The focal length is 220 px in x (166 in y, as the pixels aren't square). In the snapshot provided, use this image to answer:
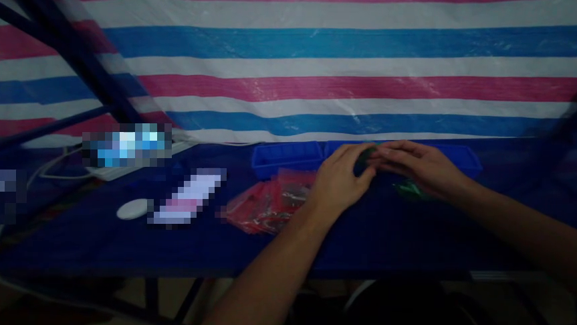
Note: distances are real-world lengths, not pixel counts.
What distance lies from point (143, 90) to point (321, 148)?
509 millimetres

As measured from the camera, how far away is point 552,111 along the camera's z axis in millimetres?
447

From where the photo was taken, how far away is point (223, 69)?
52.1 centimetres

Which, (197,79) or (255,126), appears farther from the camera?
(255,126)

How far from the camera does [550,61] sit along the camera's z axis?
14.76 inches

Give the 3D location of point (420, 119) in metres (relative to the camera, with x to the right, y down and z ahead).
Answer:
(0.380, -0.160, 0.564)

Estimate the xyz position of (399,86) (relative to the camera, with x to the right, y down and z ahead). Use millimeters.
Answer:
(288, -259, 504)

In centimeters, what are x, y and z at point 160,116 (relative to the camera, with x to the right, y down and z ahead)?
(-36.2, -17.8, 67.7)

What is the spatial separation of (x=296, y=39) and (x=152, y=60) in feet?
1.142

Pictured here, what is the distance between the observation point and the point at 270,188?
16.34 inches

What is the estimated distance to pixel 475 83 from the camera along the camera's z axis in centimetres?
45.5

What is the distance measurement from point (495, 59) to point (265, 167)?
621mm

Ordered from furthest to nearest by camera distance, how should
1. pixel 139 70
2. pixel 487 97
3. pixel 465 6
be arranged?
pixel 139 70
pixel 487 97
pixel 465 6

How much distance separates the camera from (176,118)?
710mm

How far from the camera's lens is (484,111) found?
0.502m

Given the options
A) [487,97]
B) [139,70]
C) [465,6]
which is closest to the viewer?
[465,6]

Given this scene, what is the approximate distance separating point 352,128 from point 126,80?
601mm

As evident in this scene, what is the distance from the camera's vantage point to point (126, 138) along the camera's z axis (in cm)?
56.1

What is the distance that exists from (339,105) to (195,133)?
1.507 ft

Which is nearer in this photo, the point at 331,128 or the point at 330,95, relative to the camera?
the point at 330,95

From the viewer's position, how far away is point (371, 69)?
0.482 meters

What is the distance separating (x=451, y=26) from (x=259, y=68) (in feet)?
1.456
